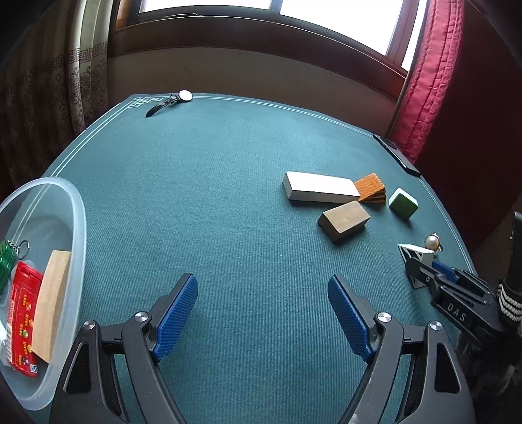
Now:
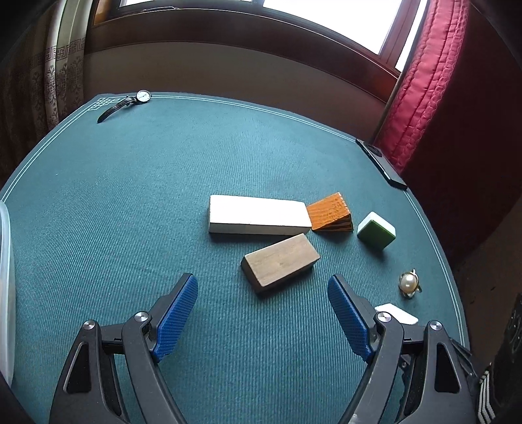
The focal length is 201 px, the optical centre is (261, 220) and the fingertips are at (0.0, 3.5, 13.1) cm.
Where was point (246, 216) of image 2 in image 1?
[316, 186]
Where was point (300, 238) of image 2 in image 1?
[355, 203]
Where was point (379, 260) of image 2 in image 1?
[407, 226]
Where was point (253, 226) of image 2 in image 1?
[321, 193]
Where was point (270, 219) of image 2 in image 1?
[332, 189]
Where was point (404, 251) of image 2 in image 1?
[424, 221]
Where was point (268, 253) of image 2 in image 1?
[337, 211]
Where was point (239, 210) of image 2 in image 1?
[310, 182]
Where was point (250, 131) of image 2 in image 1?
[292, 128]
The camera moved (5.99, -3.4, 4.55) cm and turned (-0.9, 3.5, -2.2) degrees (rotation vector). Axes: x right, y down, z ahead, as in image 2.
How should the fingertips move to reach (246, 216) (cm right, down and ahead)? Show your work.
In image 1: (316, 186)
Lens distortion: small
Without the rotation = (316, 186) rotated by (0.9, -3.5, 2.2) degrees = (304, 185)
Disparity in x = 304 - 246 = 58 px
Pixels from centre = 304 - 261 = 43 px
Depth = (focal length × move right - pixels from centre × move ahead) / disparity = (201 × 5.99 - 43 × 4.55) / 58 = (1203.99 - 195.65) / 58 = 1008.34 / 58 = 17.4 cm
Right of the camera = (x - centre x) × depth / focal length = (246 - 261) × 17.4 / 201 = -1.3 cm
Down from the camera = (y - centre y) × depth / focal length = (216 - 220) × 17.4 / 201 = -0.3 cm
From the fingertips = (right, down, depth) - fingertips = (-1.3, -0.3, 17.4) - (0.0, 3.5, 13.1) = (-1.3, -3.8, 4.3) cm
Between the fingers? no
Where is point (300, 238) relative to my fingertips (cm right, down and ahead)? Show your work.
In image 1: (355, 203)
Lens distortion: too large to triangulate
Depth ≈ 16.8 cm
Right of the camera = (x - centre x) × depth / focal length = (300 - 261) × 16.8 / 201 = 3.3 cm
Down from the camera = (y - centre y) × depth / focal length = (238 - 220) × 16.8 / 201 = 1.5 cm
From the fingertips = (right, down, depth) - fingertips = (3.3, 1.5, 16.8) - (0.0, 3.5, 13.1) = (3.3, -2.0, 3.7) cm
Between the fingers? no
